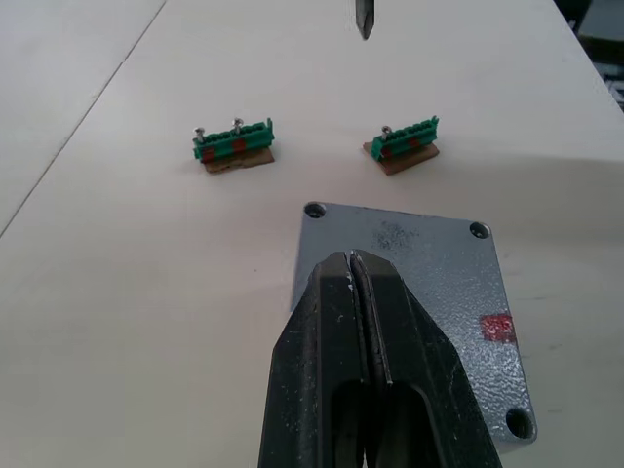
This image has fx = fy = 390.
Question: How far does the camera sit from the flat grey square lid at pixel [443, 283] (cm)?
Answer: ~12.7 centimetres

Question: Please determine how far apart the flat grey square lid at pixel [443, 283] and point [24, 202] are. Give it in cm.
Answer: ~23.4 centimetres

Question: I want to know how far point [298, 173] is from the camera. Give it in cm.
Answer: ~24.5 centimetres

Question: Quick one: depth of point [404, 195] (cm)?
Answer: ~23.6 centimetres

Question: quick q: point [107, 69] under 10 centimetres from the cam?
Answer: No

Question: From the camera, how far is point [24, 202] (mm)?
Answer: ~222 millimetres

